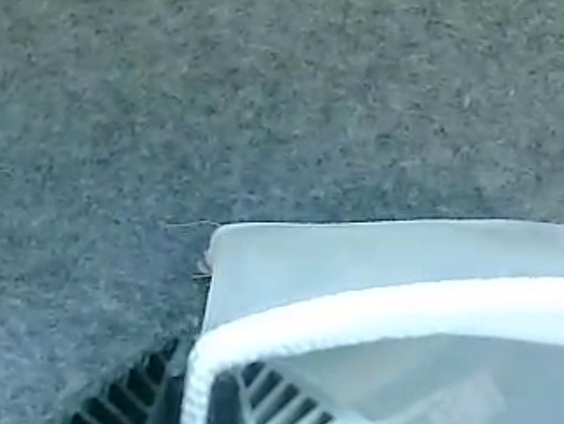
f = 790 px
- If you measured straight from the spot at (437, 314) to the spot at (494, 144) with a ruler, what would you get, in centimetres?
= 23.7
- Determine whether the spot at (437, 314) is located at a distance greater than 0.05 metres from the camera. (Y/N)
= Y
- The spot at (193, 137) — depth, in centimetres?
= 31.6
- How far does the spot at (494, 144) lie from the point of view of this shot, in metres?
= 0.324
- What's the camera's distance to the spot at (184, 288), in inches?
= 11.6
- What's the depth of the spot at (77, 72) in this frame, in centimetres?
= 32.2
